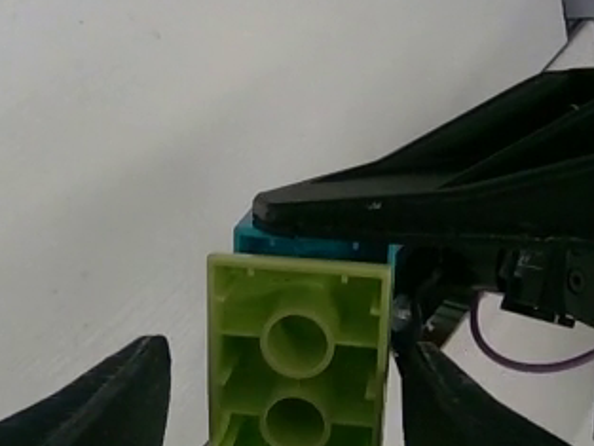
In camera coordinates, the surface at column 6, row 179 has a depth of 13 in.
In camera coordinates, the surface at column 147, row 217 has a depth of 16 in.
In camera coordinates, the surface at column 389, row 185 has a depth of 6 in.
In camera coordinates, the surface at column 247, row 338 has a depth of 5 in.
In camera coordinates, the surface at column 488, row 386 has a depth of 28 in.
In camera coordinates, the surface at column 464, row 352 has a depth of 26 in.
